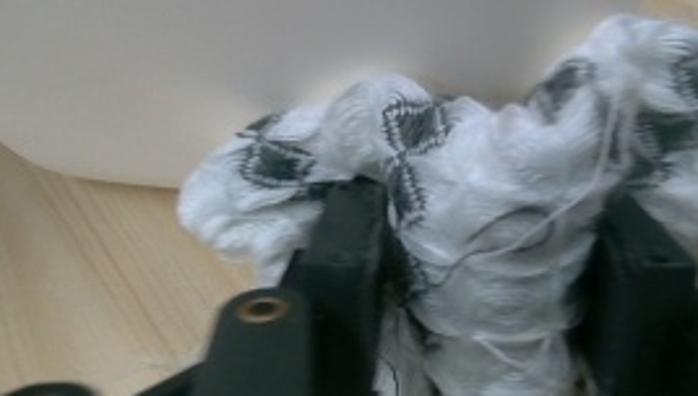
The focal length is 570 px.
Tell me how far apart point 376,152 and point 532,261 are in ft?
0.091

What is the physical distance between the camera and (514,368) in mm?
78

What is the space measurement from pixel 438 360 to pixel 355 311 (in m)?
0.019

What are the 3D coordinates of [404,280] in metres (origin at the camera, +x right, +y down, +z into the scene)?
(0.008, 0.012, 0.080)

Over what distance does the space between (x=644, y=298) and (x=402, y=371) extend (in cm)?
3.8

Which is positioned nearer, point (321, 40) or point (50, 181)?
point (321, 40)

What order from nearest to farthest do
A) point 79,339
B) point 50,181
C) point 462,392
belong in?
point 462,392 → point 79,339 → point 50,181

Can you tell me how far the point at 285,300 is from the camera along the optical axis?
0.070 m

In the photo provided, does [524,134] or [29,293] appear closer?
[524,134]

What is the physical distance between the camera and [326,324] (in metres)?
0.073

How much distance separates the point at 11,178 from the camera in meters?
0.185

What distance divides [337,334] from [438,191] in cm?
2.3

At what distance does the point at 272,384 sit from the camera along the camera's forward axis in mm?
56

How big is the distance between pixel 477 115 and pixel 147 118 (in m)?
0.074

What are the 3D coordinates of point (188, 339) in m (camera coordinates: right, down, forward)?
(-0.037, 0.033, 0.139)

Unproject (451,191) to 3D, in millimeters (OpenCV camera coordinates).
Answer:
(14, -1, 74)

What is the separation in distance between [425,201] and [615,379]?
33mm

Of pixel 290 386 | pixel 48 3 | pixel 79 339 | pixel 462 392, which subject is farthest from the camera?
pixel 79 339

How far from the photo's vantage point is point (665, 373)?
67 millimetres

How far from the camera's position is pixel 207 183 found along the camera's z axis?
3.73 inches

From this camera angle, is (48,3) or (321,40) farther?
(48,3)

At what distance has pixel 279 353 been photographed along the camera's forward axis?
0.061 m

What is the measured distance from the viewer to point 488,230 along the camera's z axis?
73mm
